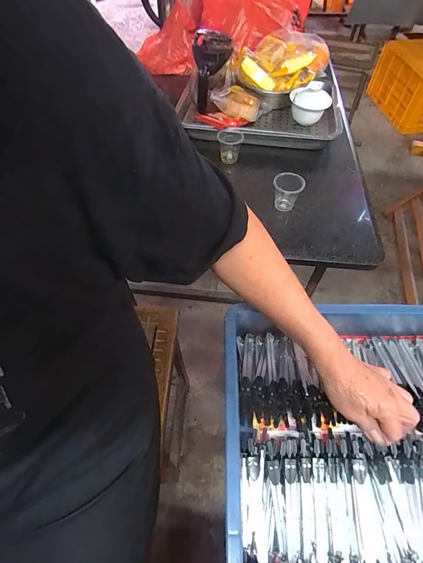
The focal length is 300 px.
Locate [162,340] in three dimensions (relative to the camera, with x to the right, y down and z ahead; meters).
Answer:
(-0.075, 0.090, 0.468)

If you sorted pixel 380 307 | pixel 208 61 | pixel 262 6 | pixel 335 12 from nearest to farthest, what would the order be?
1. pixel 380 307
2. pixel 208 61
3. pixel 262 6
4. pixel 335 12

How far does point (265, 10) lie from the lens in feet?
2.434

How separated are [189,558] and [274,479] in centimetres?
54.0

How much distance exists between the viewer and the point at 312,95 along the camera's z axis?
611 mm

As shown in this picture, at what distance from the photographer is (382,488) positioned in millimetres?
325

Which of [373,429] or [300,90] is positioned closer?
[373,429]

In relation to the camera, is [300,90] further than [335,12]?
No

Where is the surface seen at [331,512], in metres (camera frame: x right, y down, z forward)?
(0.125, 0.240, 0.316)

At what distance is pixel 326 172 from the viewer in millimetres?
612

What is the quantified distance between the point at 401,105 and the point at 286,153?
1.279 meters

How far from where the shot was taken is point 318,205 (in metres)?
0.541

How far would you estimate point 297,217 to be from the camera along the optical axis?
1.754ft

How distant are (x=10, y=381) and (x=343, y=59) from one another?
1.824 metres

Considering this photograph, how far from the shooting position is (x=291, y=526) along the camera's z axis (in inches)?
12.36

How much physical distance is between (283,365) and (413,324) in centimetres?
19.4

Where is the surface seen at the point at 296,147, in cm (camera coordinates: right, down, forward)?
(18.1, -28.2, 63.3)

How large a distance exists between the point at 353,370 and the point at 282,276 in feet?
0.410

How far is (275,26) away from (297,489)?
0.975 m

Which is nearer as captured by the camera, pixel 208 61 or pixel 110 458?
pixel 110 458

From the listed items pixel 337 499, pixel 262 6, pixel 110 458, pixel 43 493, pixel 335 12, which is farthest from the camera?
pixel 335 12

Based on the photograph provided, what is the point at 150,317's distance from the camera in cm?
48.9

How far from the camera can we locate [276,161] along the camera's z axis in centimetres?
64.4
